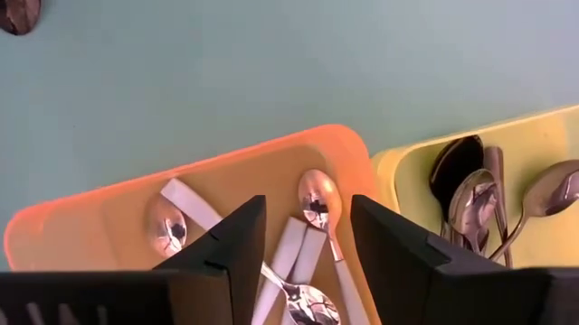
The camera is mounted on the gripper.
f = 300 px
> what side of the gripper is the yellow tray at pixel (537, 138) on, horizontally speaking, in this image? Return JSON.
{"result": "right"}
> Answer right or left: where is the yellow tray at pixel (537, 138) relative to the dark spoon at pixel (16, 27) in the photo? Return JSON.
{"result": "right"}
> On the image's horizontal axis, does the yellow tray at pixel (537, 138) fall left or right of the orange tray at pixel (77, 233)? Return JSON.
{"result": "right"}
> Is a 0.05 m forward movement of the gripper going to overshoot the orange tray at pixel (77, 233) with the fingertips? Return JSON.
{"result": false}
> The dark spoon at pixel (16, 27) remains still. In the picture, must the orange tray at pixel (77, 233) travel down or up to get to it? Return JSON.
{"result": "up"}
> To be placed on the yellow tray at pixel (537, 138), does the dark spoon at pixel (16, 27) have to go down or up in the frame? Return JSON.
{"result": "down"}
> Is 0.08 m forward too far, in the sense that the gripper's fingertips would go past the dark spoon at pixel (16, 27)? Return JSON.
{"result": false}
